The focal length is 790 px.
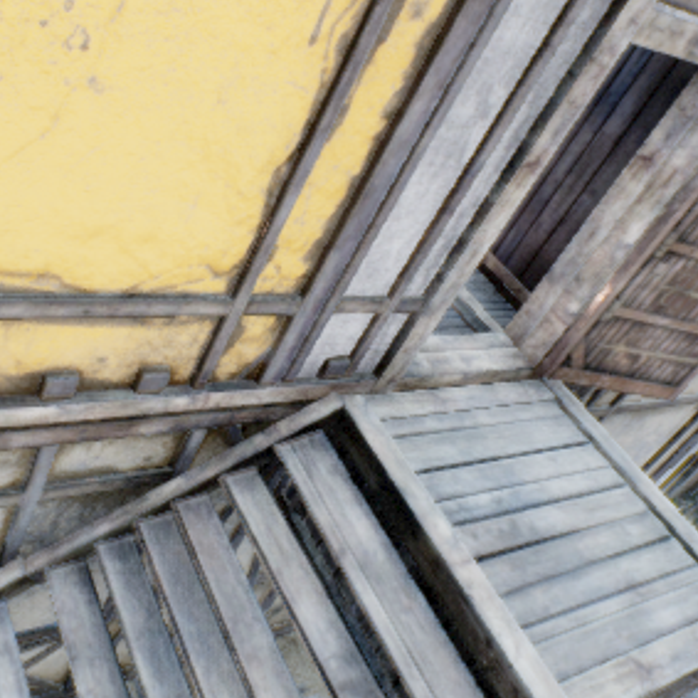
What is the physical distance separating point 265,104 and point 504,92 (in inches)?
44.9

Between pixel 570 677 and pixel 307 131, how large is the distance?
2.54m

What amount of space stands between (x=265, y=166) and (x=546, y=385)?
2.96 metres

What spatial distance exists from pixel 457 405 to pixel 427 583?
119 cm

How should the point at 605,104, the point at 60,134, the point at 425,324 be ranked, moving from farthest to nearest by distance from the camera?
the point at 605,104, the point at 425,324, the point at 60,134

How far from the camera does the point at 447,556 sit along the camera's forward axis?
3729mm

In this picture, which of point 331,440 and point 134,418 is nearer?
point 134,418

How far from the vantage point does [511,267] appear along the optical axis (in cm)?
626

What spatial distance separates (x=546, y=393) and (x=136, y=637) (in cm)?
291

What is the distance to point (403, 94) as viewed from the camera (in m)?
3.05

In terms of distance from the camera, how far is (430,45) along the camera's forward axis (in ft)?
9.64

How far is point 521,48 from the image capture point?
3.20 metres

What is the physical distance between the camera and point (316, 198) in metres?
3.23

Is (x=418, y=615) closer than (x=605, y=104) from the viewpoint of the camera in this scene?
Yes

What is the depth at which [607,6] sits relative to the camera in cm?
328

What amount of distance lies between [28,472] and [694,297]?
13.3 feet

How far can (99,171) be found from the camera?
258 cm

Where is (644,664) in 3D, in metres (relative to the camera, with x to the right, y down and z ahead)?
(1.29, 1.39, 3.84)

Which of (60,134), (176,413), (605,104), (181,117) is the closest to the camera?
(60,134)

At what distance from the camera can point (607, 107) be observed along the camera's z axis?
18.3ft

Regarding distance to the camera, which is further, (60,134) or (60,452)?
(60,452)

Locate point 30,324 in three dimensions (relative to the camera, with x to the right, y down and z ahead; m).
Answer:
(-1.23, -0.10, 2.93)

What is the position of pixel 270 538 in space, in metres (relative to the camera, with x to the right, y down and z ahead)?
(-0.40, 0.90, 3.88)
